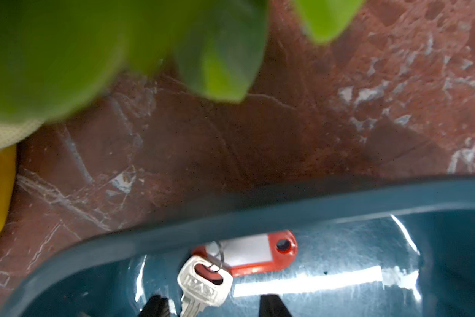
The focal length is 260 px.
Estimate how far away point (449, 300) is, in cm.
10.5
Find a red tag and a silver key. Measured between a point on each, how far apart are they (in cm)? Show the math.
Red tag: pixel (264, 252), depth ~ 11.6 cm
Silver key: pixel (203, 295), depth ~ 12.3 cm
Difference across the image ~ 3.5 cm
Depth difference = 12.3 - 11.6 = 0.7 cm
Straight-line distance = sqrt(difference across the image**2 + depth difference**2) = sqrt(3.5**2 + 0.7**2) = 3.6 cm
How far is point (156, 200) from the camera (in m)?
0.12
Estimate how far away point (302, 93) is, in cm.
11.0
